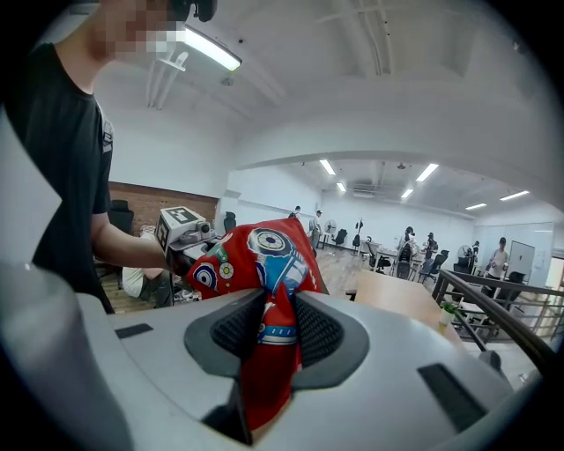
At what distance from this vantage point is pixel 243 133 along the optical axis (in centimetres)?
251.7

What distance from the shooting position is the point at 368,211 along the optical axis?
501.0 cm

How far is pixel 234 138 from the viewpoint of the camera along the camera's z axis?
2580mm

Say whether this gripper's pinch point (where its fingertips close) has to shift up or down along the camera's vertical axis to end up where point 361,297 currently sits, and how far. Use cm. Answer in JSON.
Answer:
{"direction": "down", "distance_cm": 53.2}

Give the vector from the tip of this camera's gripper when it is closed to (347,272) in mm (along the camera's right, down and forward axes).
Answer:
(1881, 1322, 3284)

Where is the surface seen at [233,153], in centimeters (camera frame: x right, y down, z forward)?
(-104.5, -156.2, 266.8)

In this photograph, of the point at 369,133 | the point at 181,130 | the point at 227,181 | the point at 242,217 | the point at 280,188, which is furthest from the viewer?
the point at 280,188

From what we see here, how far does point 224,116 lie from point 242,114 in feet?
1.362

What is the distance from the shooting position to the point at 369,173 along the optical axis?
433.1 centimetres

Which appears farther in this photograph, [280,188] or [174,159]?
[280,188]

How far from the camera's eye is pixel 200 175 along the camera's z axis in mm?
2295

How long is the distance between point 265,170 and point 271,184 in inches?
18.55

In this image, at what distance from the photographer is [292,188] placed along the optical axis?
4652mm

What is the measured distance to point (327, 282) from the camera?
107.19 inches

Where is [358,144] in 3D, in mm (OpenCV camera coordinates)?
(940, -974, 1343)

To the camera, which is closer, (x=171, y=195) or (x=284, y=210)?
(x=171, y=195)

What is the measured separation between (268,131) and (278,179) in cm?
195.2

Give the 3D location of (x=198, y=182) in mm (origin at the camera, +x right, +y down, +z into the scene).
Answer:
(-1610, -806, 2304)

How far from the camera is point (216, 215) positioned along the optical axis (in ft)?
9.114

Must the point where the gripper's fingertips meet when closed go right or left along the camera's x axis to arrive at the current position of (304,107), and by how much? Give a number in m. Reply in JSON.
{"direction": "right", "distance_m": 0.384}

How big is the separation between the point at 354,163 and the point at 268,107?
10.565 ft

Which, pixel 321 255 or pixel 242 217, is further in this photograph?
pixel 321 255

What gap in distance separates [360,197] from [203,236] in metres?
6.205

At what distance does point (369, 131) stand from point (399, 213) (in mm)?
4798

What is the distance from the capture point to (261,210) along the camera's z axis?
3789 mm

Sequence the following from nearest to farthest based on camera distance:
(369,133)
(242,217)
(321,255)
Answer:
1. (369,133)
2. (242,217)
3. (321,255)

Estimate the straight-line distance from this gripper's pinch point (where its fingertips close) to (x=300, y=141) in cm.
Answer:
215.0
